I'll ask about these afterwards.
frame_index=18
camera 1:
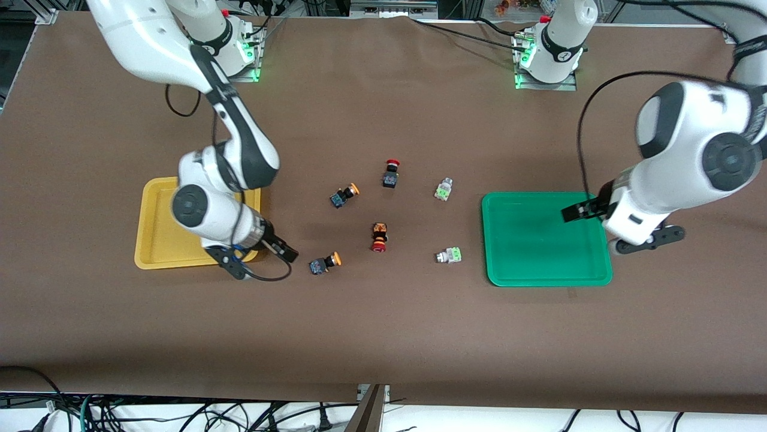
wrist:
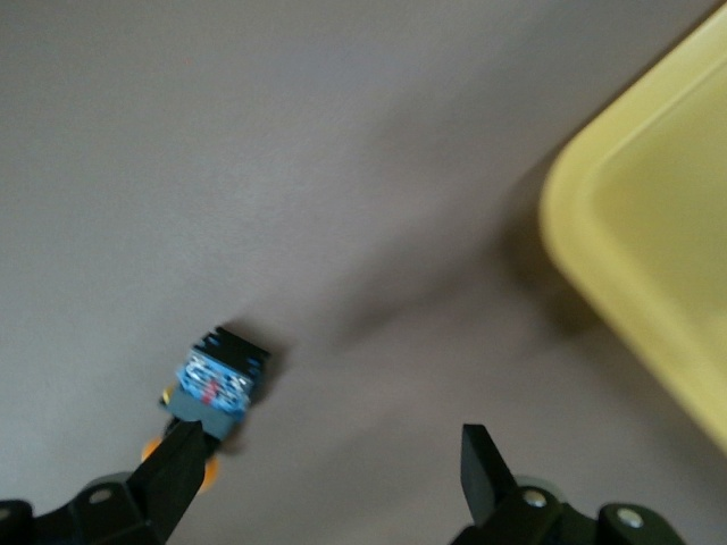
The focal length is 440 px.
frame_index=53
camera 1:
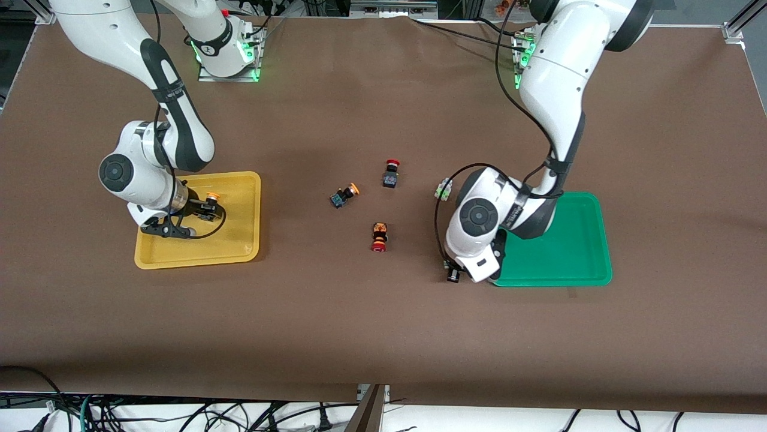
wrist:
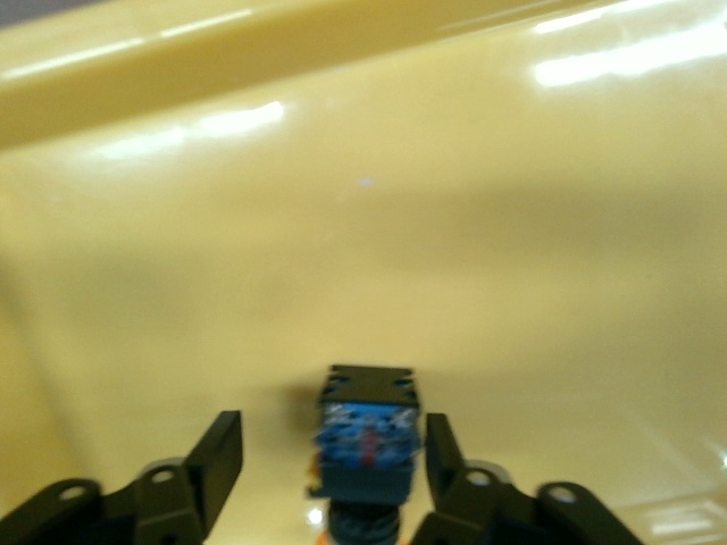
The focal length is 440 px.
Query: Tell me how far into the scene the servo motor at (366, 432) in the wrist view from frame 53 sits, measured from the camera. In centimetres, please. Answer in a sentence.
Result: The z-distance from the camera to the servo motor at (366, 432) in the wrist view from frame 53 is 15.1 centimetres.
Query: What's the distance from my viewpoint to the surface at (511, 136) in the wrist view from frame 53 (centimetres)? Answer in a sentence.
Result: In camera coordinates, the surface at (511, 136) in the wrist view from frame 53 has a depth of 15.1 centimetres.
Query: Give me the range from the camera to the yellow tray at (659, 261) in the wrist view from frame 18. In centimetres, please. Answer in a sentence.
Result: The distance from the camera to the yellow tray at (659, 261) in the wrist view from frame 18 is 19.3 centimetres.
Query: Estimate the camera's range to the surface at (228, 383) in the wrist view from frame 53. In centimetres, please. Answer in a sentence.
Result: From the lens, the surface at (228, 383) in the wrist view from frame 53 is about 17.6 centimetres away.
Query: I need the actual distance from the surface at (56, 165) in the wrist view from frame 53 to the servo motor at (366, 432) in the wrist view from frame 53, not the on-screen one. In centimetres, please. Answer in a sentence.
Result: The segment joining the surface at (56, 165) in the wrist view from frame 53 and the servo motor at (366, 432) in the wrist view from frame 53 has a length of 14.6 centimetres.
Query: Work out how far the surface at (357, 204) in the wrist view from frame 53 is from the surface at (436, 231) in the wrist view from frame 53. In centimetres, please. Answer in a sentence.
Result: The actual distance between the surface at (357, 204) in the wrist view from frame 53 and the surface at (436, 231) in the wrist view from frame 53 is close to 3.0 centimetres.
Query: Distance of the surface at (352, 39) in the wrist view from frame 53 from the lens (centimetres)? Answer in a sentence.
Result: The surface at (352, 39) in the wrist view from frame 53 has a depth from the camera of 13.3 centimetres.
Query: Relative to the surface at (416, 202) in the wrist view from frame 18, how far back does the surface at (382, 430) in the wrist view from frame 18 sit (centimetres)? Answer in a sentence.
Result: The extra depth of the surface at (382, 430) in the wrist view from frame 18 over the surface at (416, 202) in the wrist view from frame 18 is 3.5 centimetres.
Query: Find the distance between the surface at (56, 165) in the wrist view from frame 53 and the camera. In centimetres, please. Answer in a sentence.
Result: From the lens, the surface at (56, 165) in the wrist view from frame 53 is about 15.7 centimetres away.
